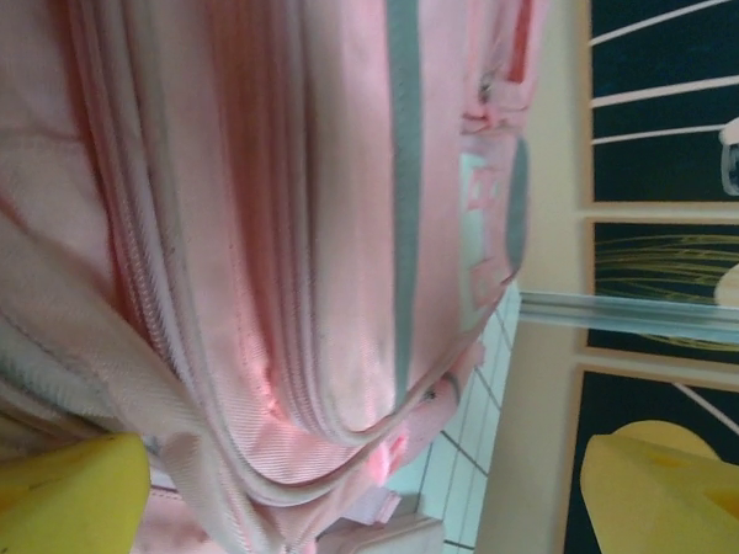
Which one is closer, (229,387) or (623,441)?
(623,441)

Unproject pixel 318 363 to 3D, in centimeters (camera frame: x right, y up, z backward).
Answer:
(-1.4, -2.4, -13.5)

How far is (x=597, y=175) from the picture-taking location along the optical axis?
1.940 feet

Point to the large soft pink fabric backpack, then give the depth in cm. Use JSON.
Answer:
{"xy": [275, 229], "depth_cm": 12.5}

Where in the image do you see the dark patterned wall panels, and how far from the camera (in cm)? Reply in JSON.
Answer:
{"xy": [668, 131], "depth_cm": 51.0}

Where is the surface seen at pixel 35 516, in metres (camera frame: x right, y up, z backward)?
(-0.044, -0.031, -0.062)

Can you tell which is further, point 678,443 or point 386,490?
point 678,443

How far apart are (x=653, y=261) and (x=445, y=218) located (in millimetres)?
614

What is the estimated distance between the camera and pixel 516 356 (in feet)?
2.806

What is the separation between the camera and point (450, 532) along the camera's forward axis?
0.566 meters

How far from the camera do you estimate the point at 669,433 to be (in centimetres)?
72.8

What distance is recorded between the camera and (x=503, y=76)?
314 millimetres

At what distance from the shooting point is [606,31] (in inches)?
17.25

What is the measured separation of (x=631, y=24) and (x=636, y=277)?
17.06 inches

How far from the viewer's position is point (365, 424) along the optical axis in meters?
0.165

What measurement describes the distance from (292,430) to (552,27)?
17.36 inches

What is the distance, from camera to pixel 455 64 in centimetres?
21.0

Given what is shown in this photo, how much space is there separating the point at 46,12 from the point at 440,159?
147 millimetres

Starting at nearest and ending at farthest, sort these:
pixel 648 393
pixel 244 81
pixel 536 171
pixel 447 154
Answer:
pixel 244 81 → pixel 447 154 → pixel 536 171 → pixel 648 393
